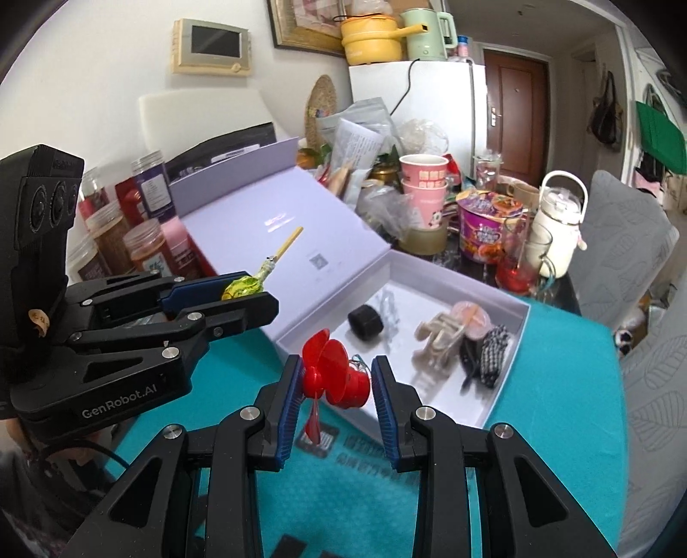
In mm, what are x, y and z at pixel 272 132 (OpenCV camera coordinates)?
(-108, -266, 373)

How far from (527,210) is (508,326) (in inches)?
9.40

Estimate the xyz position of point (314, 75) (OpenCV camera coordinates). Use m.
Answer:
(-0.081, -0.763, 0.698)

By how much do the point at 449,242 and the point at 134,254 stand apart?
55.4 cm

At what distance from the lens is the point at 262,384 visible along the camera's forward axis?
0.302 meters

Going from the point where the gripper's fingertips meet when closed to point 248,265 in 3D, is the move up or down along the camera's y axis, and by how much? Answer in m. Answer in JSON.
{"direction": "up", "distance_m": 0.069}

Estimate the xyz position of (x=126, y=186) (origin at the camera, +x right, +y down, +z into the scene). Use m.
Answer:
(-0.380, -0.191, 0.332)

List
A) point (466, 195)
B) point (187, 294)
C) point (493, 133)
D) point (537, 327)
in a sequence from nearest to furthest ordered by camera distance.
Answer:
point (187, 294)
point (537, 327)
point (466, 195)
point (493, 133)

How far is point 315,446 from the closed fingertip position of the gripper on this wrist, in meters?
0.163

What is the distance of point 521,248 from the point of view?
31.1 cm

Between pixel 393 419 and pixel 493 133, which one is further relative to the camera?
pixel 493 133

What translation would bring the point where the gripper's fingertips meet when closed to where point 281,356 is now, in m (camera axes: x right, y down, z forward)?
(-0.065, 0.035, 0.160)

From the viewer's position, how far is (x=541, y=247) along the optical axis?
11.46 inches

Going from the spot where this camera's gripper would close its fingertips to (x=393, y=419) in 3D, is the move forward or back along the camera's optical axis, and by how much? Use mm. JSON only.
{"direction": "back", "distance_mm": 52}

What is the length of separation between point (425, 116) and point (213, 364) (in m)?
0.972

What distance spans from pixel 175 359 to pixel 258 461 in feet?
0.147

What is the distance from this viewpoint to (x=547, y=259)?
0.292 meters

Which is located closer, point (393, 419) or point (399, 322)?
point (393, 419)

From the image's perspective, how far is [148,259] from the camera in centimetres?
27.9

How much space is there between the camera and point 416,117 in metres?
0.767

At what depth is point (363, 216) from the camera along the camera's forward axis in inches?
16.98

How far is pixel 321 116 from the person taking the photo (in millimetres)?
596

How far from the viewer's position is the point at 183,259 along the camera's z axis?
0.364 meters

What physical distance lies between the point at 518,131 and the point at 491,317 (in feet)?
12.231

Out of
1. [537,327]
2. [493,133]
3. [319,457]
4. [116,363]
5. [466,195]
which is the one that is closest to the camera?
[116,363]

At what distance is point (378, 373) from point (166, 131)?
566 mm

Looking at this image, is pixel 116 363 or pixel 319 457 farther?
pixel 319 457
